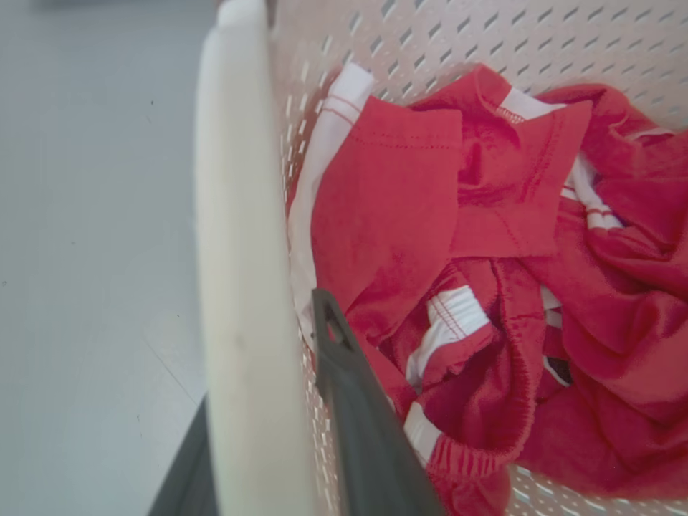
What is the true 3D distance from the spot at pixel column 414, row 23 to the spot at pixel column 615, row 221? I get 13.4 cm.
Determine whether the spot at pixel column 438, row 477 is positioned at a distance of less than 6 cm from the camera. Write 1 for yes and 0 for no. 0
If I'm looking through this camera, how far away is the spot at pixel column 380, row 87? 14.9 cm.
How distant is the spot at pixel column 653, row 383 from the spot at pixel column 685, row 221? Around 6.9 cm.
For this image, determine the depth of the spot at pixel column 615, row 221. About 17.8 cm from the camera.
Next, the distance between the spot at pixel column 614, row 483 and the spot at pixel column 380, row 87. 19.3 cm
